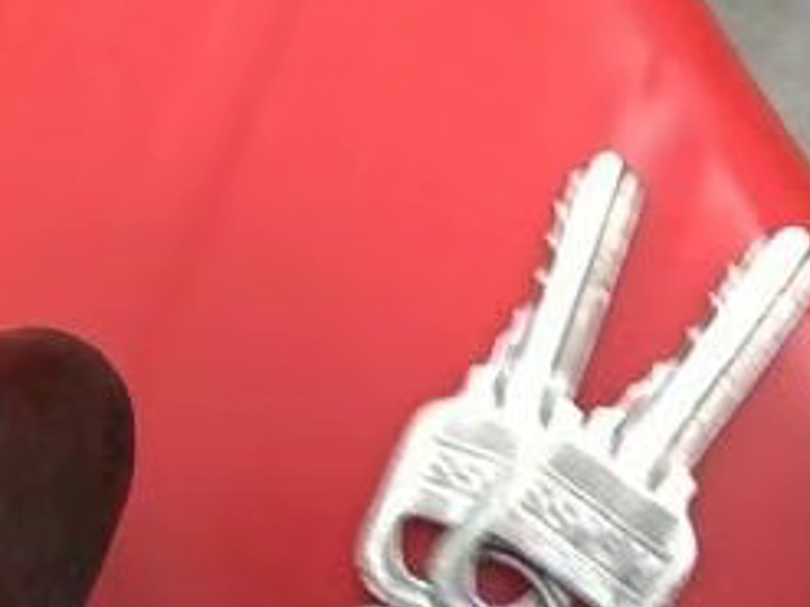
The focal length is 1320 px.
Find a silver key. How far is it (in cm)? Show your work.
Pixel: (464, 441)
Opposite edges: (377, 594), (637, 203)
Size in the image = sqrt((637 - 377)**2 + (594 - 203)**2) = 470 px
Actual size ~ 4.1 cm
Depth = focal length * actual size / size in the image = 1320 * 4.1 / 470 = 11.5 cm
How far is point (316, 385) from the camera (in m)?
0.121
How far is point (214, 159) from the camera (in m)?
0.131
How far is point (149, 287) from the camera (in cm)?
12.9
